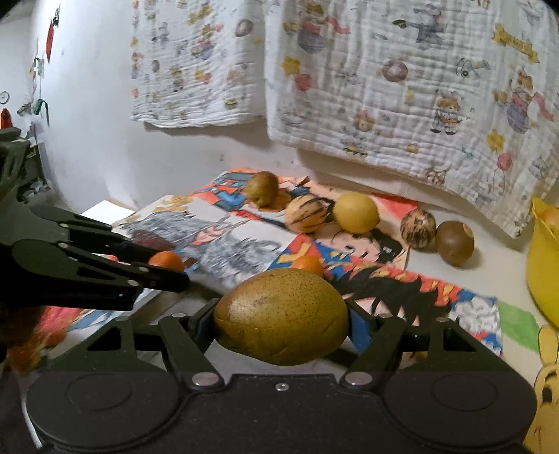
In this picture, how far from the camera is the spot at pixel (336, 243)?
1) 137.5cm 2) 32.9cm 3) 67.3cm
2)
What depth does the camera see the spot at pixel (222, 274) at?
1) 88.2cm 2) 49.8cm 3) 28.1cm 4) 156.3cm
3)
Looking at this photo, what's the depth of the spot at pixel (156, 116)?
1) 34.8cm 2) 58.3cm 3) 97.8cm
2)
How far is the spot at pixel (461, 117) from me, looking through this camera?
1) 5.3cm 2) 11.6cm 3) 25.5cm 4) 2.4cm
3)
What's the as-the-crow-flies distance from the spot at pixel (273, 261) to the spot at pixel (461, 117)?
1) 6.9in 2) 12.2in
2)
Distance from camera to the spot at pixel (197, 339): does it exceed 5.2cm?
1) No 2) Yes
2)
